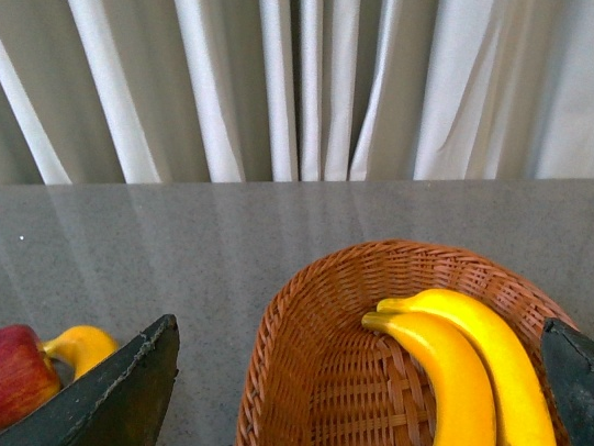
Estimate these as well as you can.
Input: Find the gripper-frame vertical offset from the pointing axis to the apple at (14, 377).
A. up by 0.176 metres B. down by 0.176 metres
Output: B
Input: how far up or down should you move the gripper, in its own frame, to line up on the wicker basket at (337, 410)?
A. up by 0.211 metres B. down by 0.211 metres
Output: B
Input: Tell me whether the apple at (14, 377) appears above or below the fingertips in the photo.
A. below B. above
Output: A
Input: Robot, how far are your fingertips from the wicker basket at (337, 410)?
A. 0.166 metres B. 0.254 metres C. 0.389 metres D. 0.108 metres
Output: B
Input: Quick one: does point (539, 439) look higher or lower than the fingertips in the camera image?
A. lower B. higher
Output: A
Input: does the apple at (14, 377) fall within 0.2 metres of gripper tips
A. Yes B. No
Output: B
